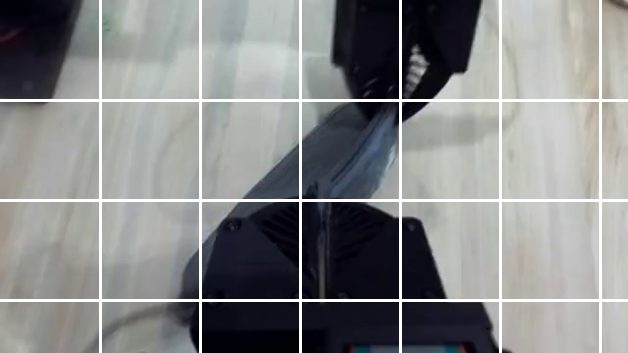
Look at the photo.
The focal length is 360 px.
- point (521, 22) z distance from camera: 411 millimetres
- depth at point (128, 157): 310 millimetres
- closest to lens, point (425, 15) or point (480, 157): Point (425, 15)
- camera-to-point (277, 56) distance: 355 millimetres
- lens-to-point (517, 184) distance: 358 millimetres
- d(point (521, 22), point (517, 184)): 196 millimetres
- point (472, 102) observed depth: 374 millimetres
